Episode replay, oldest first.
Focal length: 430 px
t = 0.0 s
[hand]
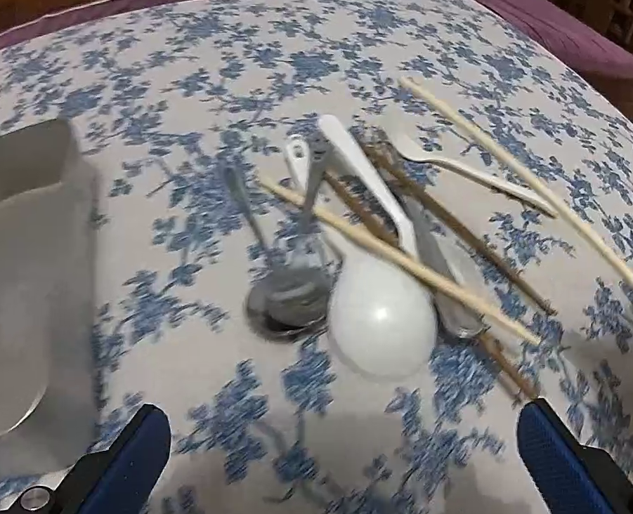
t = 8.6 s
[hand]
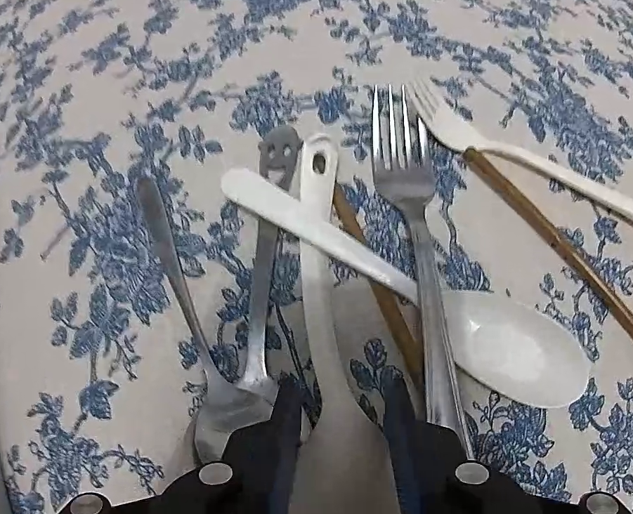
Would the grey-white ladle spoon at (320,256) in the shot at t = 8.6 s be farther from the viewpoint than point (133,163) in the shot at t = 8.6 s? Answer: no
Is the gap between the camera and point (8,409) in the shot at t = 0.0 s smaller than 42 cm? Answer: yes
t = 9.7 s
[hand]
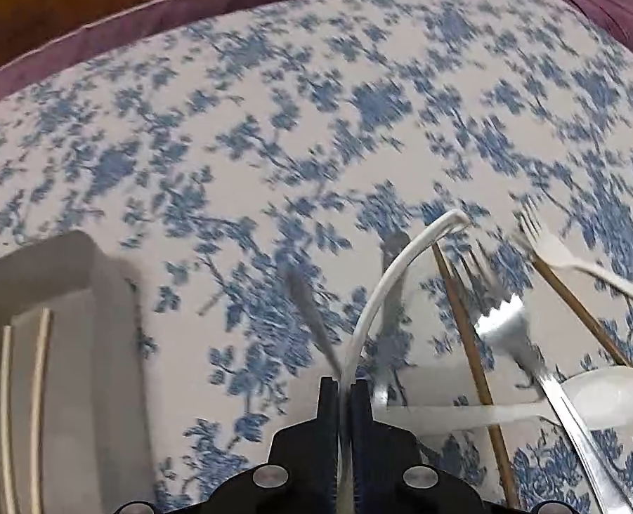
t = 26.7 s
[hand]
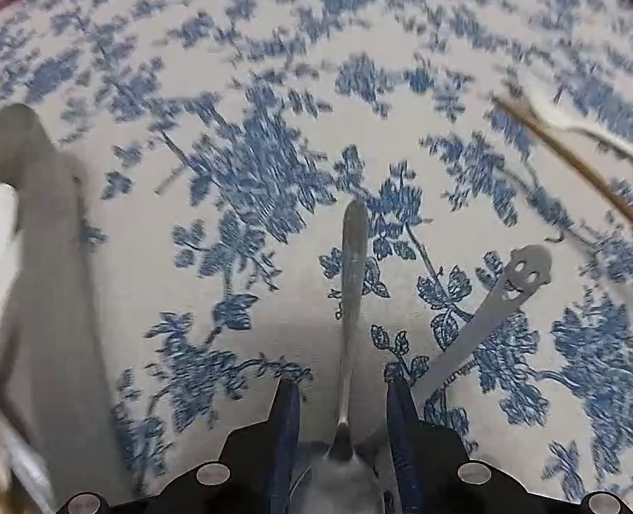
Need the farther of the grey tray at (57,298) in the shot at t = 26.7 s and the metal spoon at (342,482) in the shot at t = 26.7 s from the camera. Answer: the grey tray
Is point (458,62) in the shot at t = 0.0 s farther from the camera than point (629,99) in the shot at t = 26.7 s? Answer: yes
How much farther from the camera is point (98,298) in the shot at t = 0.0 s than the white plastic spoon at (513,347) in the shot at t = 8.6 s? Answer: 8.2 cm
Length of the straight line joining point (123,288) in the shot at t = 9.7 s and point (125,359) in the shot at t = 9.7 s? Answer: 4.5 cm
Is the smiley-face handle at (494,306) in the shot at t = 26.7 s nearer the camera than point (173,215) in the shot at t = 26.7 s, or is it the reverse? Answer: the smiley-face handle at (494,306) in the shot at t = 26.7 s
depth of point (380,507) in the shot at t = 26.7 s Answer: 10.9 cm
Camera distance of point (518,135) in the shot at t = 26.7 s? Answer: 20.8 cm
